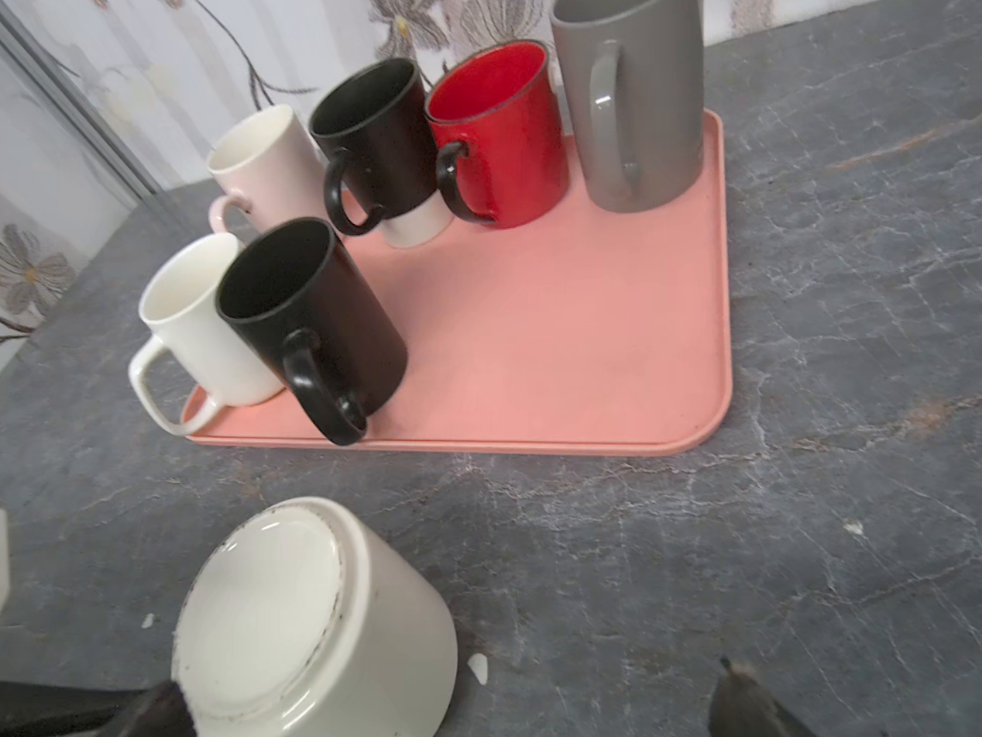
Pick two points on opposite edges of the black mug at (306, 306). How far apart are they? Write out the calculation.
True size ≈ 12.5 cm
Edges: (251, 244), (387, 399)
Size in the image = √((387 − 251)² + (399 − 244)²) = 206 px
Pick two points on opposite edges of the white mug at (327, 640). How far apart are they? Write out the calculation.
True size ≈ 10.4 cm
Edges: (173, 652), (454, 632)
Size in the image = √((454 − 173)² + (652 − 632)²) = 282 px
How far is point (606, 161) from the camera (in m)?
0.328
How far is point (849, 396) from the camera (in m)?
0.238
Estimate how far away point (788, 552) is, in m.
0.214
